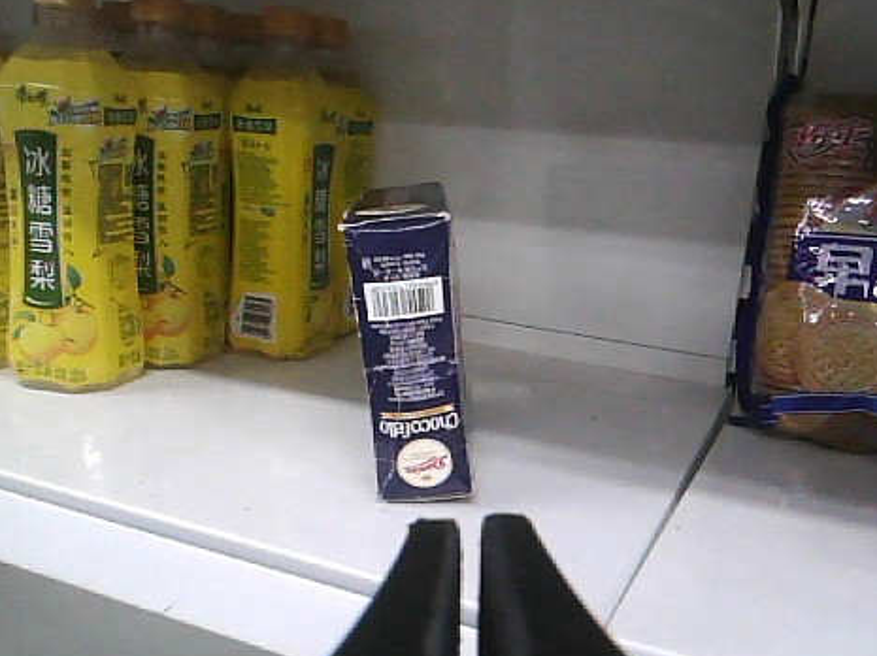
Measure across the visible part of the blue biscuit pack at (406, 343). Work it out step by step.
True span ≈ 3.8 cm
Endpoints: (363, 347), (457, 339)
Apparent span = √((457 - 363)² + (347 - 339)²) = 94 px
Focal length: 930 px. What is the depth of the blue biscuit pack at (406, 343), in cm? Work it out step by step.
Distance from the camera = focal length · true span / apparent span = 930 · 3.8 / 94 = 37.6 cm
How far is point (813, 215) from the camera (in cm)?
49.5
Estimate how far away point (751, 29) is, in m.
0.568
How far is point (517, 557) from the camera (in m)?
0.104
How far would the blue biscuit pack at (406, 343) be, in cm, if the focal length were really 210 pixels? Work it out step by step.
Distance from the camera = focal length · true span / apparent span = 210 · 3.8 / 94 = 8.5 cm
